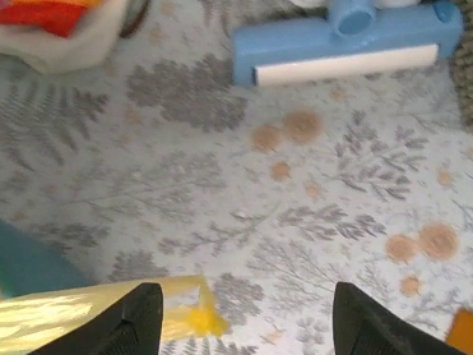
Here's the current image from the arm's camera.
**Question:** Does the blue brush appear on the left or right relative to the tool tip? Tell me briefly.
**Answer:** Aligning the TCP with the blue brush requires a shift to the right.

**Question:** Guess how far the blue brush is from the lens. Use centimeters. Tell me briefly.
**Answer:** Along the camera's viewing axis, the blue brush is 46.9 centimetres out.

